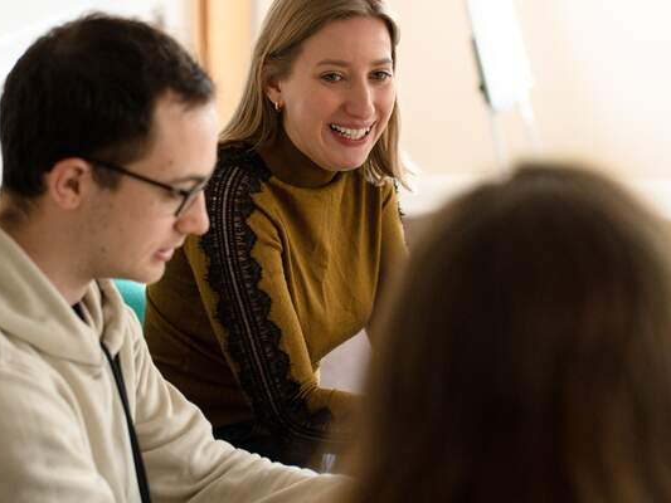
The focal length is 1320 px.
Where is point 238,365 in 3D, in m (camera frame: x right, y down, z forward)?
(-0.15, 0.18, 2.04)

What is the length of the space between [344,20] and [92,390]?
95 cm

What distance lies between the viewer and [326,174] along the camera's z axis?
7.39ft

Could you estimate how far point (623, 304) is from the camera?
835mm

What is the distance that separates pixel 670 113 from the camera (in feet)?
17.3

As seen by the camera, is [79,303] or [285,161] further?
[285,161]

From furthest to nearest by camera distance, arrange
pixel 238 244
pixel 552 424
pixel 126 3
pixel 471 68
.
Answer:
pixel 471 68 > pixel 126 3 > pixel 238 244 > pixel 552 424

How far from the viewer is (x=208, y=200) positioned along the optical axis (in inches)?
81.1

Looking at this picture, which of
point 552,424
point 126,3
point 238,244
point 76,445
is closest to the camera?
point 552,424

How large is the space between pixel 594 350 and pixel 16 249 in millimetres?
752

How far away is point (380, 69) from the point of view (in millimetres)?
2291

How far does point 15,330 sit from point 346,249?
99 cm

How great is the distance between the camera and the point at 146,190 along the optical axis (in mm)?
1460

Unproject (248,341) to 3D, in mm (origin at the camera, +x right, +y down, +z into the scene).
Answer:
(-133, 137, 2019)

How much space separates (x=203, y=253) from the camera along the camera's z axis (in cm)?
204

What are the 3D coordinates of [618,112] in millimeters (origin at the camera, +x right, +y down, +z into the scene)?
(1134, -557, 5327)

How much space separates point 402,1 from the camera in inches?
207

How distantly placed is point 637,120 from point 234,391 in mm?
3546

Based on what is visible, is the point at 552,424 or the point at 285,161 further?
the point at 285,161

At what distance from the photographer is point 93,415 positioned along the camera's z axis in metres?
1.48

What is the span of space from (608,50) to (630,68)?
11 centimetres

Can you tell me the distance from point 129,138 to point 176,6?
9.70 feet

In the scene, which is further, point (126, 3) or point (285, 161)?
point (126, 3)
